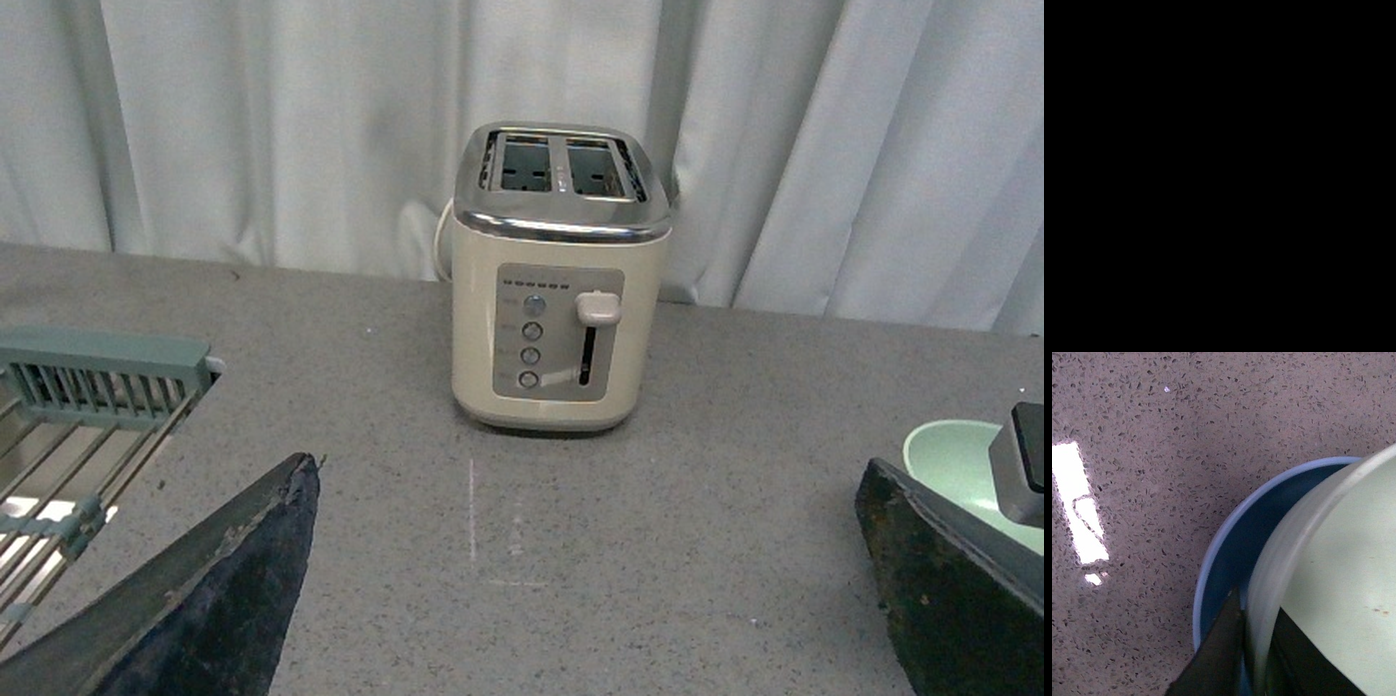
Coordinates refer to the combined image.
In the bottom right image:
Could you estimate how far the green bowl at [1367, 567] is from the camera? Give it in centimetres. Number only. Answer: 13.9
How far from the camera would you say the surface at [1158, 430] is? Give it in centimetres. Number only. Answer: 15.4
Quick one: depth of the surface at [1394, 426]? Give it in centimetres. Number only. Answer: 18.8
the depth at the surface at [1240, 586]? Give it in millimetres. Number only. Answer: 137
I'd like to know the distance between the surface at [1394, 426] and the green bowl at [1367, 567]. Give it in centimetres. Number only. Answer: 10.7
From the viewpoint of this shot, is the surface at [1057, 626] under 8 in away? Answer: Yes
